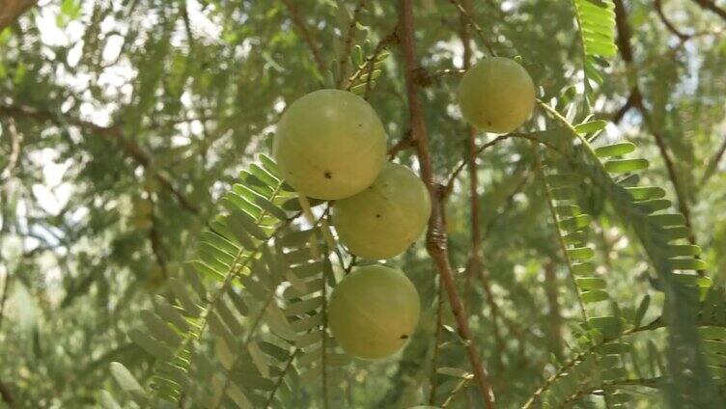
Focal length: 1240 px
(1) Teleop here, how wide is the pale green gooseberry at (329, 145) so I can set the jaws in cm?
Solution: Maybe 2.8 cm.
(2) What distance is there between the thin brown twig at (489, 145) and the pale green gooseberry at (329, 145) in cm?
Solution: It's about 8.5 cm.
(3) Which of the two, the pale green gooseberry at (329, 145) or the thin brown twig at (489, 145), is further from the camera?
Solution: That would be the thin brown twig.
